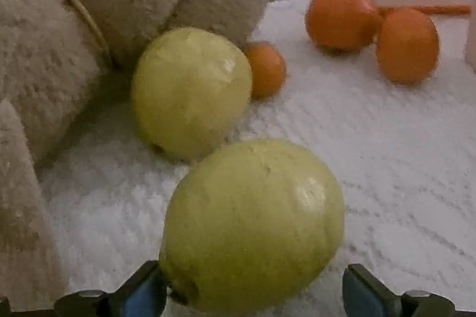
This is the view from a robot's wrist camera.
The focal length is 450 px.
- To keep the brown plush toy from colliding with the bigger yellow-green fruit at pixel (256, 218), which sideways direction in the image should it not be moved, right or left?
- right
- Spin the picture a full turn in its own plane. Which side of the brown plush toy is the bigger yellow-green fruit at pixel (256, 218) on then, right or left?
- right
